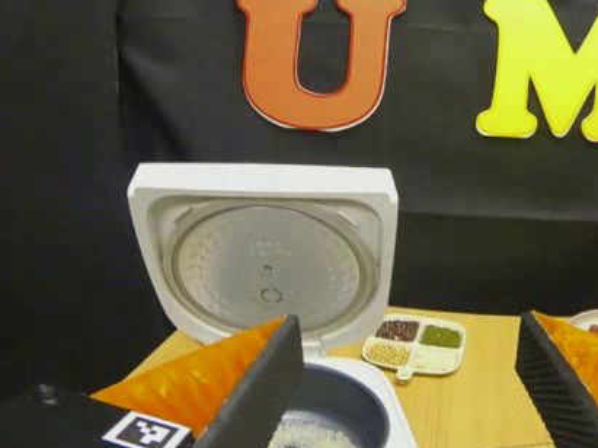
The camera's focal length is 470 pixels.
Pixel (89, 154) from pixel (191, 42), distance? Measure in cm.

32.0

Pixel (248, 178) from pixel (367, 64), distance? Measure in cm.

51.3

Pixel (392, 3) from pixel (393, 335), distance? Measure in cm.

64.9

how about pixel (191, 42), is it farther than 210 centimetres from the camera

No

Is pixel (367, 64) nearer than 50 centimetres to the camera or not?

No

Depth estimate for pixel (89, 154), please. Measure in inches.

33.4

